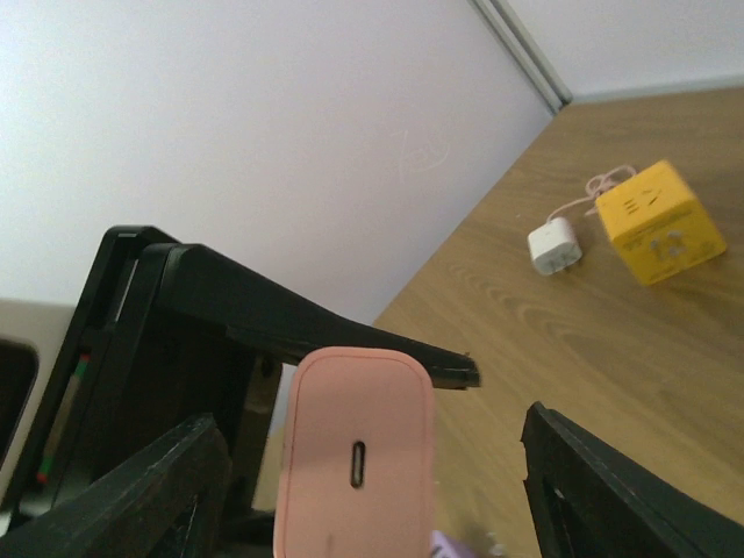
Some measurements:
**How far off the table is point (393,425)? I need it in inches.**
About 9.5 inches

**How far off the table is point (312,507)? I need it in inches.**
About 9.7 inches

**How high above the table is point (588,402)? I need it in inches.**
About 0.0 inches

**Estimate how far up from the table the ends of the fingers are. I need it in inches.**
About 9.3 inches

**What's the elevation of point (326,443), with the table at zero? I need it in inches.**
About 9.9 inches

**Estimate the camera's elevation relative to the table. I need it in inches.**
About 11.6 inches

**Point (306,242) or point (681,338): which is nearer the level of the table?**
Point (681,338)

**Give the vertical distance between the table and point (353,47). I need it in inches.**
About 10.4 inches

